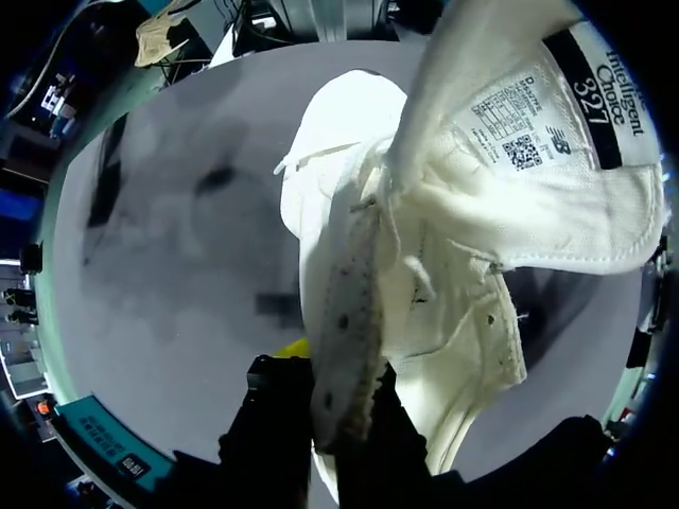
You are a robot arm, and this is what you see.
Question: Give me the depth of the point at (274, 251).
Answer: It's about 7.0 inches away.

Question: What depth does the camera see the point at (205, 355) at?
Answer: Approximately 7.0 inches.

Question: Estimate, in the real 3D scene, the distance from the point at (190, 413) to the point at (255, 120).
Answer: Around 13.3 inches, point to point.

Question: what is distance of the point at (259, 91) to the camera
Answer: Maybe 7.6 inches.

Question: Distance from camera to the point at (302, 104): does it exceed 3 inches? Write 1 for yes and 0 for no.
Answer: 1

